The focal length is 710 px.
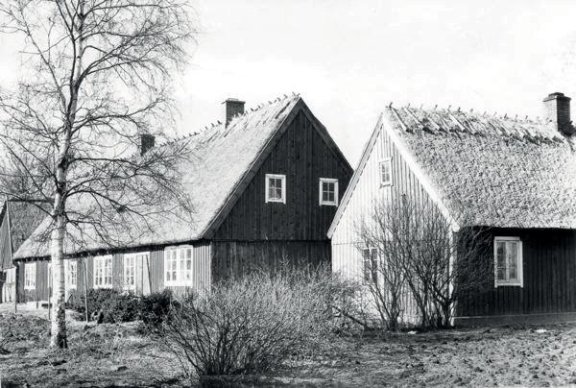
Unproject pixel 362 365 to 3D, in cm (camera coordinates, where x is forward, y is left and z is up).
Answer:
(1283, -134, -309)

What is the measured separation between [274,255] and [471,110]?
878 cm

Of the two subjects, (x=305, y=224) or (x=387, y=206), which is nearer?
(x=387, y=206)

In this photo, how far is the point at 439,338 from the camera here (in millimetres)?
16594

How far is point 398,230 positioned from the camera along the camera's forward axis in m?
18.9

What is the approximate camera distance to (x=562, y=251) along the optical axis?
72.9 ft

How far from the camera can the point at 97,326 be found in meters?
20.9

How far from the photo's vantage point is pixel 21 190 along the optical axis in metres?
15.9

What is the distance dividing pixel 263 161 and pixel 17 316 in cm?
1145

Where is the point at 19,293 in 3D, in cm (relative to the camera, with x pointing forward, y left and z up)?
(4138, 1559, -577)

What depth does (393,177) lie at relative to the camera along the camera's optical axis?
22.4 metres

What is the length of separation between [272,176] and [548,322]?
404 inches

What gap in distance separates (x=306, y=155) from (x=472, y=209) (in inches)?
302

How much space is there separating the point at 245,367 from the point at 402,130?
12.9 metres

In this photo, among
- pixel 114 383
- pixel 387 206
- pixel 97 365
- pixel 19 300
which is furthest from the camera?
pixel 19 300

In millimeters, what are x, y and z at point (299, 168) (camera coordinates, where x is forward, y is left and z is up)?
(25984, -403, 928)

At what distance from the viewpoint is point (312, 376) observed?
11.8m

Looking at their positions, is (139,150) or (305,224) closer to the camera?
(139,150)

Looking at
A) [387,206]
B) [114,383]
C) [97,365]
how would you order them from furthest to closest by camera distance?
[387,206] → [97,365] → [114,383]

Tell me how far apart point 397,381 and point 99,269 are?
22993 mm

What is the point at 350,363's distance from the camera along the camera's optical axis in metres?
13.0

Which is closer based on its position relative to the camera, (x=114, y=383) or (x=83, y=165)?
(x=114, y=383)

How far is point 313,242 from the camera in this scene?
1019 inches
